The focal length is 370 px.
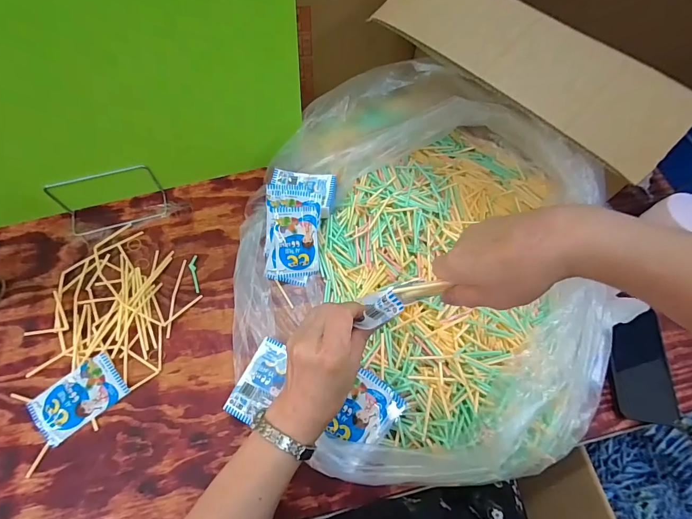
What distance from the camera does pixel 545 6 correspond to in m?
0.68

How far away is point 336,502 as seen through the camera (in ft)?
1.46

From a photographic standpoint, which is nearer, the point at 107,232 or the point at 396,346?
the point at 396,346

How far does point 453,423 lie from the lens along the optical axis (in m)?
0.45

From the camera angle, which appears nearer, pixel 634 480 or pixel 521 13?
pixel 521 13

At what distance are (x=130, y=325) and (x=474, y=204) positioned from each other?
53.8 centimetres

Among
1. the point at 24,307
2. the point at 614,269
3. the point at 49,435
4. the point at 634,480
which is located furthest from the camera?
the point at 634,480

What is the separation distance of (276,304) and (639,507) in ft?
2.48

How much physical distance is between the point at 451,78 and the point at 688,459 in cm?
79.9

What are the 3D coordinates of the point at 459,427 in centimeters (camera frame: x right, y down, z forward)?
(13.7, 20.4, 45.2)

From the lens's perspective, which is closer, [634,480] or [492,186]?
[492,186]

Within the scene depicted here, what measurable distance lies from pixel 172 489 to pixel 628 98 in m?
0.70

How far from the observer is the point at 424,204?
553 millimetres

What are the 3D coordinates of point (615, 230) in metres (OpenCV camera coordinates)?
(0.144, -0.015, 0.200)

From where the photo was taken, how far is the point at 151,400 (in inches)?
19.01

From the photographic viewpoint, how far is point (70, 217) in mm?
599

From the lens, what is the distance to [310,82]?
25.76 inches

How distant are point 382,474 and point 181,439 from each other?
0.26 metres

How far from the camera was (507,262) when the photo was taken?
234 millimetres

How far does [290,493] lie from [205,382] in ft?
0.58

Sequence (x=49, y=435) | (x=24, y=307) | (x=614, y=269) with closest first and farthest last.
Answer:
(x=614, y=269) < (x=49, y=435) < (x=24, y=307)

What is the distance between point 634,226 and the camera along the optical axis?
196 millimetres

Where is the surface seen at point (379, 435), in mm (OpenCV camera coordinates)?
(41, 217, 456)
